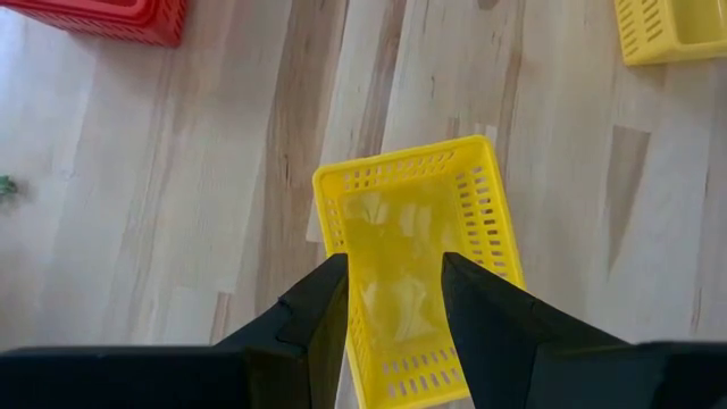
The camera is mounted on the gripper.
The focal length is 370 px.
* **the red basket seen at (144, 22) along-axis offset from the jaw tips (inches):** 5.7
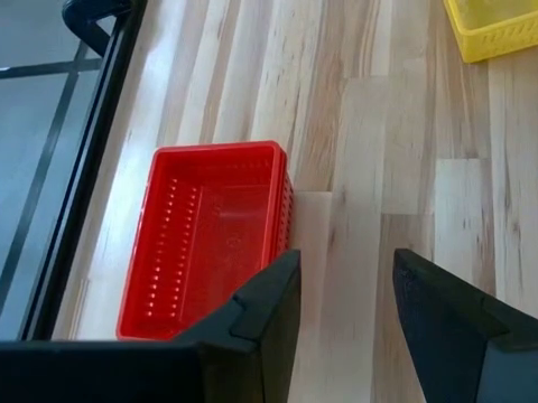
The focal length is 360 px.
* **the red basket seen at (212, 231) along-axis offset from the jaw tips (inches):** 8.2
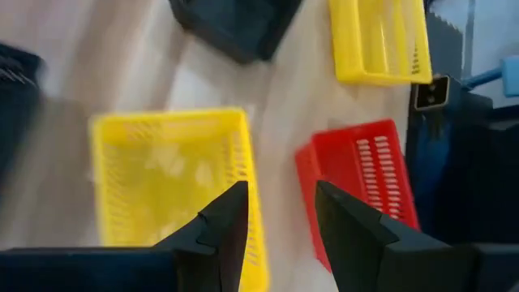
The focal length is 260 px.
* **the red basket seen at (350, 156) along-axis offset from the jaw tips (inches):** 8.4
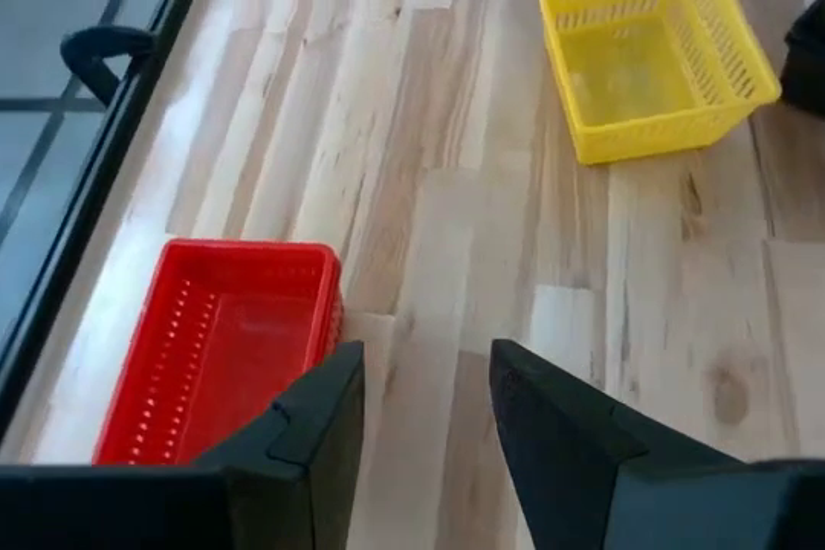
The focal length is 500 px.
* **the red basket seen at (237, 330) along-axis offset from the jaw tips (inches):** 8.4
